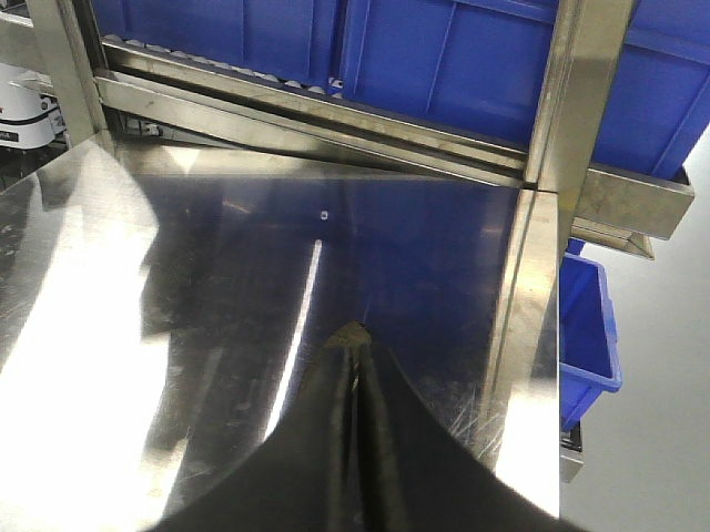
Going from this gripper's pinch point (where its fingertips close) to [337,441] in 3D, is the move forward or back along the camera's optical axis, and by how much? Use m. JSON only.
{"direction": "back", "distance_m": 0.040}

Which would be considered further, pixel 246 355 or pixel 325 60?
pixel 325 60

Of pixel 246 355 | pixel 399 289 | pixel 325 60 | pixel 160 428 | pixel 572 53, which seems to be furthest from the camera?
pixel 325 60

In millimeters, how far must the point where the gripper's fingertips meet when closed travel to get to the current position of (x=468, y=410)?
295

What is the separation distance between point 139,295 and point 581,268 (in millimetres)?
1021

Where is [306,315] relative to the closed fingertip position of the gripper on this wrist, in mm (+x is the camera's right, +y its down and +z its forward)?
(-41, 27, 345)

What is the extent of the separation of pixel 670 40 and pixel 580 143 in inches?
5.67

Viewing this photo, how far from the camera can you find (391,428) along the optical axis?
0.084m

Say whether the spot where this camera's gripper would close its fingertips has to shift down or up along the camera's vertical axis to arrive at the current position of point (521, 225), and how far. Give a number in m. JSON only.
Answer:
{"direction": "up", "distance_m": 0.054}

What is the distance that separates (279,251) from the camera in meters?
0.537

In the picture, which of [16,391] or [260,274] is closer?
[16,391]

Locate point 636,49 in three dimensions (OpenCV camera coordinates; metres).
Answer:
(0.312, -0.221, 0.614)

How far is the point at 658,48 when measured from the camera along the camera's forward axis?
0.597 meters

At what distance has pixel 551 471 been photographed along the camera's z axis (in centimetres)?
35.6

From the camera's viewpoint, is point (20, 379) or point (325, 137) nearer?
point (20, 379)

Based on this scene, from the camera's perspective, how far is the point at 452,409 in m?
0.392

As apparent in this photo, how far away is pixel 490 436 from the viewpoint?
375 millimetres

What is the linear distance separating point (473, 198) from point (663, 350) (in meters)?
1.164

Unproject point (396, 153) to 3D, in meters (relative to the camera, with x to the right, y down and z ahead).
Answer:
(0.053, -0.119, 0.688)

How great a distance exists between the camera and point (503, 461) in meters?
0.360

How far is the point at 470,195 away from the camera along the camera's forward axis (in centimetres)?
62.8

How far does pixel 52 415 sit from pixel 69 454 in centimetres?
3.5

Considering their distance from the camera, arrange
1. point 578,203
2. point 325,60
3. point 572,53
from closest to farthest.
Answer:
point 572,53 → point 578,203 → point 325,60

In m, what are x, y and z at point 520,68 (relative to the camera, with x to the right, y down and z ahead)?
(0.198, -0.214, 0.656)

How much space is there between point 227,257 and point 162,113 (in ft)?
1.019

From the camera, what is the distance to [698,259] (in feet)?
5.896

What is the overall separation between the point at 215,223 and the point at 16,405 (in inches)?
10.12
